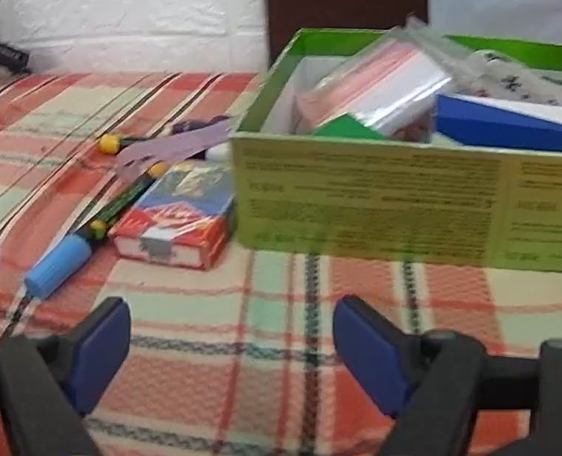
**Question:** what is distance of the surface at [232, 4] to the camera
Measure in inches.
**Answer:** 22.0

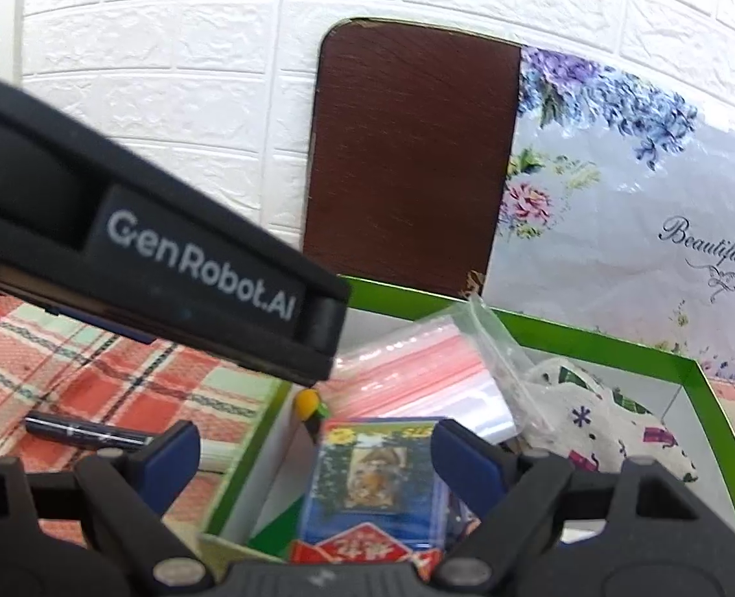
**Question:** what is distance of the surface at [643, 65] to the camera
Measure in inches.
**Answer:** 13.3

